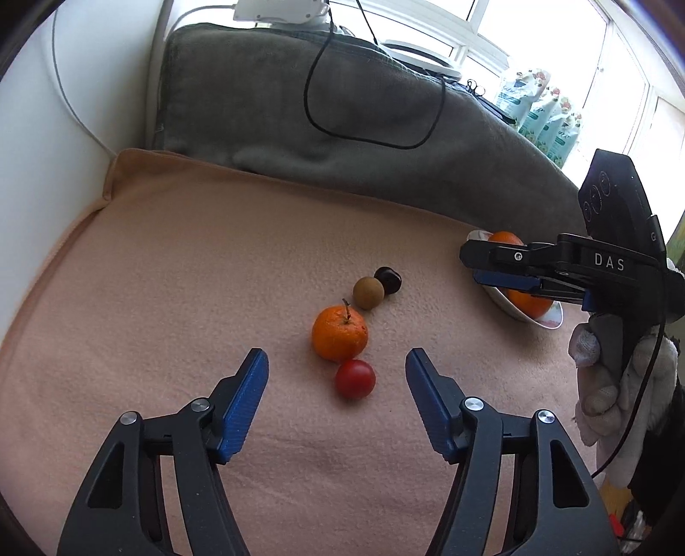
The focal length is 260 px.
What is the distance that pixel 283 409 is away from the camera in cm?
13.5

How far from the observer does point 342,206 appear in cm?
31.0

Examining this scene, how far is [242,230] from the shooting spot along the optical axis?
23.2 centimetres

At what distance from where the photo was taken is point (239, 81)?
0.214 meters

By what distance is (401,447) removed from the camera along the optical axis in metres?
0.135

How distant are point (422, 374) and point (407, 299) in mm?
145

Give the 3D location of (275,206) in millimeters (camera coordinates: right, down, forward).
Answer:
(-68, -85, 273)

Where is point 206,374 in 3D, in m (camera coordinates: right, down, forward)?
(-0.077, 0.053, 0.135)

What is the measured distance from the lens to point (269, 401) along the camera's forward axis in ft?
0.447

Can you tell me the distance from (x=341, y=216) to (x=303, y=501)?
0.273 metres

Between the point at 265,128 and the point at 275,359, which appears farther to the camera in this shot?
the point at 265,128

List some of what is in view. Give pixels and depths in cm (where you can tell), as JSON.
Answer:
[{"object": "plate", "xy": [505, 300], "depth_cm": 23.6}, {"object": "small mandarin", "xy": [339, 336], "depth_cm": 15.8}, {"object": "black cable", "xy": [368, 140]}, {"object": "tan longan", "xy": [367, 292], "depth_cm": 20.3}, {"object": "grey blanket-covered backrest", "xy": [343, 128], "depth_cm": 26.0}, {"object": "red cherry tomato", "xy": [355, 378], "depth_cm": 14.7}]

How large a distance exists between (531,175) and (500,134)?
0.102 m

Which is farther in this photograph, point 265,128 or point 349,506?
point 265,128

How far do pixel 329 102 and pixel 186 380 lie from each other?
0.285 metres

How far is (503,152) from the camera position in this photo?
10.93 inches

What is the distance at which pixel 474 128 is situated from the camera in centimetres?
25.8

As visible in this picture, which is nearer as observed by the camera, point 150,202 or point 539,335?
point 150,202
